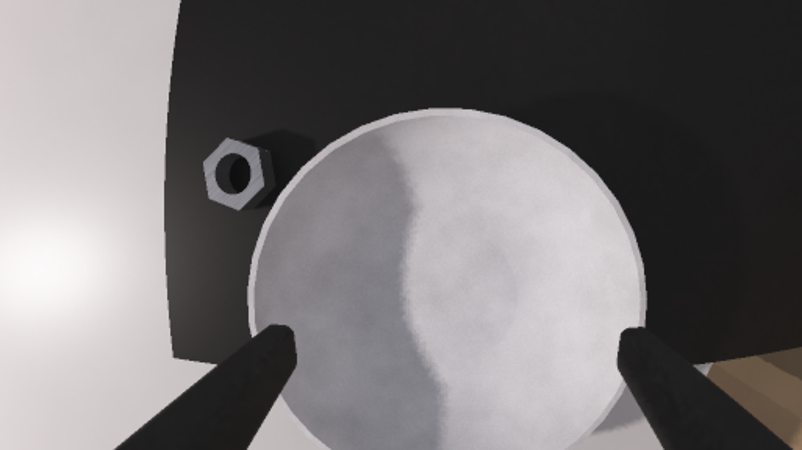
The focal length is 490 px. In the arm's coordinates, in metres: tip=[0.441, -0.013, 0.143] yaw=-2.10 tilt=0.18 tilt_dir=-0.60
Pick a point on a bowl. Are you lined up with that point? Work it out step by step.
Bowl: pixel (449, 299)
Going straight down, the gripper lands at: (454, 274)
Gap right in the picture ≈ -0.002 m
Gap up in the picture ≈ -0.013 m
Picture right, in the arm's axes = (cos(yaw), sin(yaw)) = (cos(-2.10), sin(-2.10)) = (-0.505, -0.863)
Picture up, in the arm's axes = (-sin(yaw), cos(yaw)) = (0.863, -0.505)
Move = gap right × picture right + gap up × picture up = -0.002 × (-0.505, -0.863) + (-0.013) × (0.863, -0.505) = (-0.010, 0.008) m
New position = tip + move = (0.441, -0.013) + (-0.010, 0.008) = (0.431, -0.005) m
Distance to move = √((-0.010)² + 0.008²) = 0.013 m
Lined up (within 0.02 m)? 0.013 < 0.02, so yes
